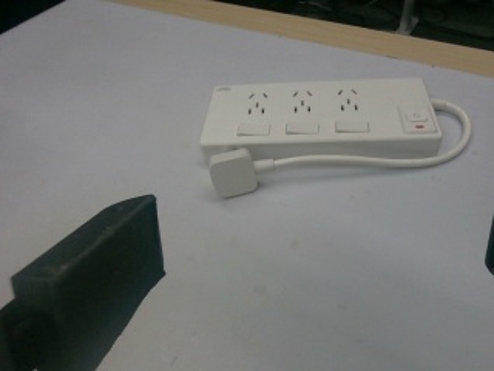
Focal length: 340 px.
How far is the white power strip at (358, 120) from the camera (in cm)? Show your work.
True size ≈ 24.4 cm
Opposite edges: (201, 145), (454, 106)
Apparent size = sqrt((454 - 201)^2 + (145 - 106)^2) = 256 px
Distance from the camera = focal length * true size / apparent size = 340 * 24.4 / 256 = 32.4 cm
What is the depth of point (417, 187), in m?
0.281
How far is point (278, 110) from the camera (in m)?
0.317
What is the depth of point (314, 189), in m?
0.288
